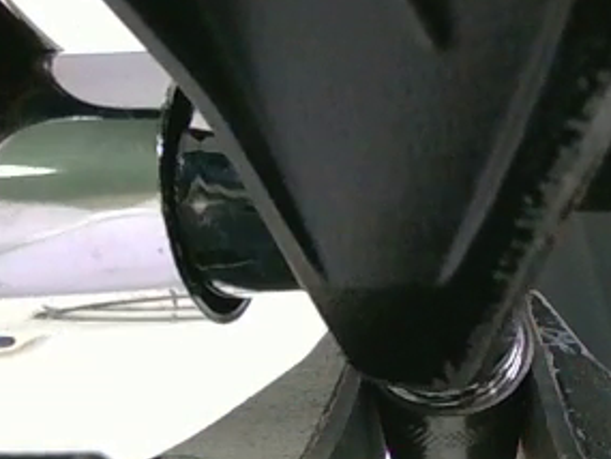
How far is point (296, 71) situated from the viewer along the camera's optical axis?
6.6cm

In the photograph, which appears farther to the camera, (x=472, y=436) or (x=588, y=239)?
(x=588, y=239)

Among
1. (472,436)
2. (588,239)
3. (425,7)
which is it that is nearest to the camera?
(425,7)

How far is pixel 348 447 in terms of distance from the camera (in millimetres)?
90

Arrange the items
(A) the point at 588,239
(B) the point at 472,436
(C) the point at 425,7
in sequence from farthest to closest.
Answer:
(A) the point at 588,239 → (B) the point at 472,436 → (C) the point at 425,7

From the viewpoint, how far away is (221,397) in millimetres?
394

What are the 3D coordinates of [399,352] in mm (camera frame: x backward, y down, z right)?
(-88, 13, 10)

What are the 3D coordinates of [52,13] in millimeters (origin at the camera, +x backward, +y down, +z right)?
(-489, -118, -136)

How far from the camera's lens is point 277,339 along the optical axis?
1.311 ft

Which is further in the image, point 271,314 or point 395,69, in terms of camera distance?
point 271,314

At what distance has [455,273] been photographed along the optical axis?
7.2 centimetres

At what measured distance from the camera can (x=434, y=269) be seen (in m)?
0.072

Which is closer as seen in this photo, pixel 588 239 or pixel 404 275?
pixel 404 275

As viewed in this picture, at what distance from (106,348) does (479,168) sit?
37.0cm

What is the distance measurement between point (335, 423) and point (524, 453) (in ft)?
0.127

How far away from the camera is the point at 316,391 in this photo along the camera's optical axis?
0.100 metres

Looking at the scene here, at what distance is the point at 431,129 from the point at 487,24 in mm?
11

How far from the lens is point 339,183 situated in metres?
0.071

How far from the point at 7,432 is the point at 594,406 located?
36.0cm

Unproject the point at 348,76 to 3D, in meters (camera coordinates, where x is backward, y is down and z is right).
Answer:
(-0.063, -0.011, 0.003)

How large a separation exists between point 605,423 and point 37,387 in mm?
362

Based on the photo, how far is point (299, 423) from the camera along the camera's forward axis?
0.297ft
